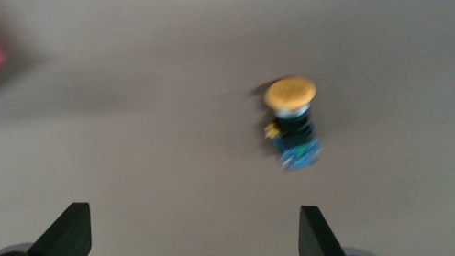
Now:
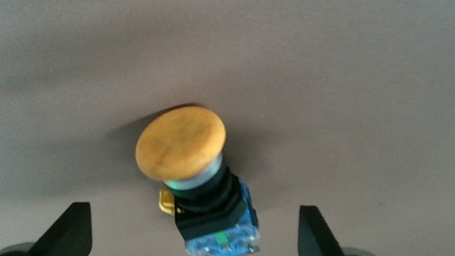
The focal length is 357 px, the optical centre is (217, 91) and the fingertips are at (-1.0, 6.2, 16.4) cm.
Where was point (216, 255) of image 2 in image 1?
[294, 163]
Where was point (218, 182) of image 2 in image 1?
[303, 117]
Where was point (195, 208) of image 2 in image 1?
[291, 130]
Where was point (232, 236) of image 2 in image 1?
[306, 151]
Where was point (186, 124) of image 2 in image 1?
[293, 85]
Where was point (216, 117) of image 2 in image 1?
[308, 83]
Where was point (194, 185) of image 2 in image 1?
[292, 117]
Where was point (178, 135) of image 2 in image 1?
[290, 89]
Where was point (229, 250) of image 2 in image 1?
[302, 160]
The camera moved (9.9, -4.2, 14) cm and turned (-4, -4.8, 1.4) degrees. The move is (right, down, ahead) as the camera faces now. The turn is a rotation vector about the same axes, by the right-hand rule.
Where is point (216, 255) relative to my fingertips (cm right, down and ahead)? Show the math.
In image 1: (294, 163)
Lens distortion: small
Corrected for the turn = (294, 163) rotated by (4, 4.8, -1.4) degrees = (326, 136)
Disparity in y = 136 - 255 = -119 px
Pixels from centre = 136 - 91 = 45 px
Depth = (focal length * move down - pixels from centre * move ahead) / disparity = (357 * (-4.2) - 45 * 14) / (-119) = (-1499.4 - 630) / (-119) = -2129.4 / (-119) = 17.9 cm
Right of the camera = (x - centre x) * depth / focal length = (216 - 217) * 17.9 / 357 = -0.1 cm
Down from the camera = (y - centre y) * depth / focal length = (255 - 91) * 17.9 / 357 = 8.2 cm
From the fingertips = (right, down, depth) - fingertips = (-0.1, 8.2, 17.9) - (-1.0, 6.2, 16.4) = (0.9, 2.0, 1.5) cm
Between the fingers? no
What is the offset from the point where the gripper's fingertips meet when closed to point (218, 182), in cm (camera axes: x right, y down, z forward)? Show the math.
In image 1: (303, 117)
Lens distortion: small
Corrected for the turn = (303, 117) rotated by (4, 4.8, -1.4) degrees = (335, 90)
Disparity in x = 335 - 218 = 117 px
Pixels from centre = 335 - 217 = 118 px
Depth = (focal length * move right - pixels from centre * move ahead) / disparity = (357 * 9.9 - 118 * 14) / 117 = (3534.3 - 1652) / 117 = 1882.3 / 117 = 16.1 cm
Right of the camera = (x - centre x) * depth / focal length = (218 - 217) * 16.1 / 357 = 0.0 cm
Down from the camera = (y - centre y) * depth / focal length = (182 - 91) * 16.1 / 357 = 4.1 cm
From the fingertips = (right, down, depth) - fingertips = (0.0, 4.1, 16.1) - (-1.0, 6.2, 16.4) = (1.0, -2.1, -0.3) cm
Between the fingers? no
